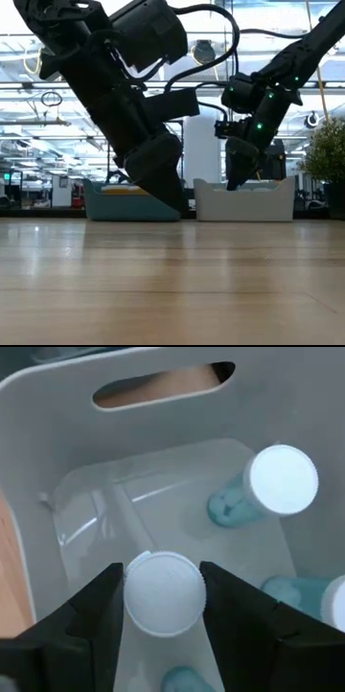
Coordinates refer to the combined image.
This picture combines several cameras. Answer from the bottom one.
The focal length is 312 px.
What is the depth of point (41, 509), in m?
0.150
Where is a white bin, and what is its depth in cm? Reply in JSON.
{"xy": [24, 453], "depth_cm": 12.4}
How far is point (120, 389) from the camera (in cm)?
18.1
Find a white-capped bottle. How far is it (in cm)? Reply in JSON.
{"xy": [164, 592], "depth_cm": 10.2}
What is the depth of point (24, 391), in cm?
10.2
